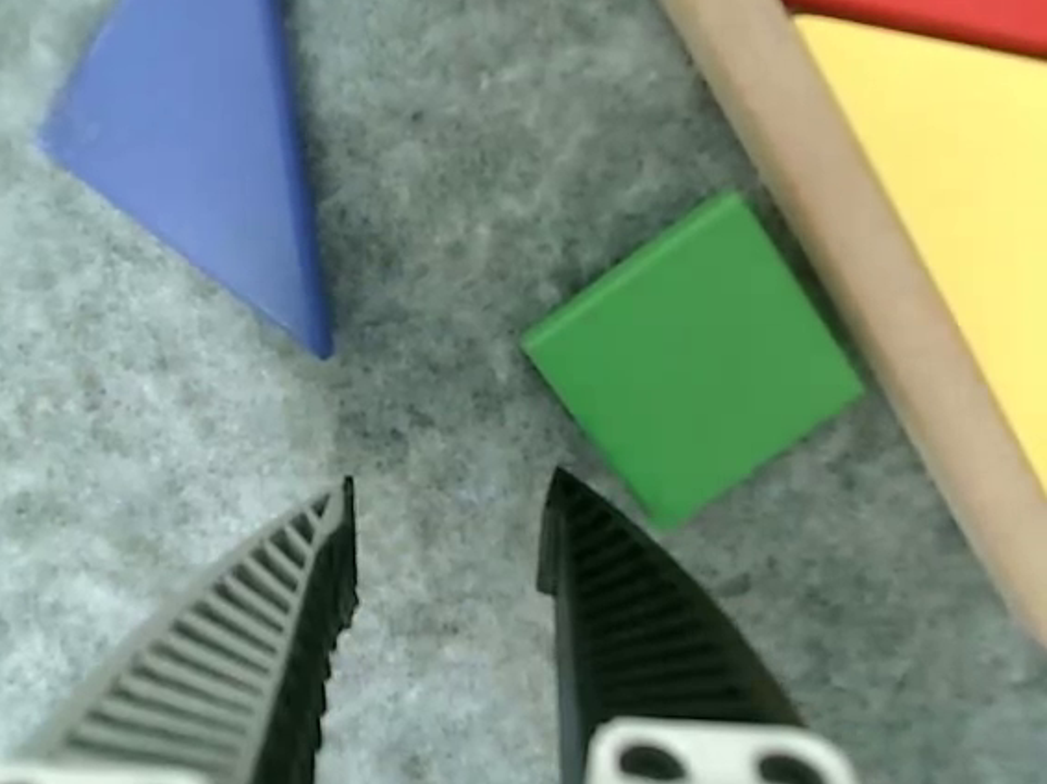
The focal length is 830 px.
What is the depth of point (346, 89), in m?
0.118
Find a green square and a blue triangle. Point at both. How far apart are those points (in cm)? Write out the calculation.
Green square: pixel (696, 357), depth ≈ 11.8 cm
Blue triangle: pixel (206, 137), depth ≈ 11.1 cm
Gap in the image plane ≈ 7.3 cm
Depth gap = 11.8 − 11.1 = 0.7 cm
Total distance = √(gap in the image plane² + depth gap²) = √(7.3² + 0.7²) = 7.3 cm
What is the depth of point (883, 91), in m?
0.109
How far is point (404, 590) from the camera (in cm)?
13.8
